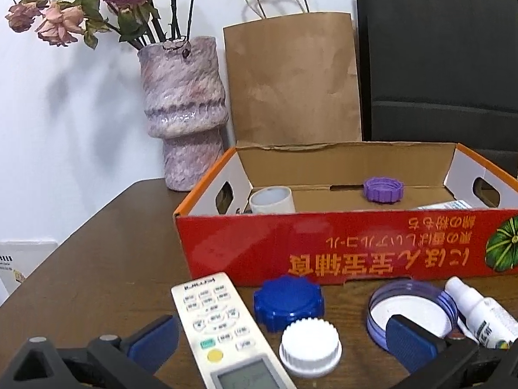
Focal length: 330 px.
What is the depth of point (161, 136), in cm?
45.3
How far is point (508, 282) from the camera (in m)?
0.248
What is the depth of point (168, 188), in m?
0.524
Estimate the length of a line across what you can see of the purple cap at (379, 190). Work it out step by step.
Real span ≈ 5.3 cm
Edge pixels: (363, 190), (403, 190)
Span in the image = 403 − 363 = 40 px
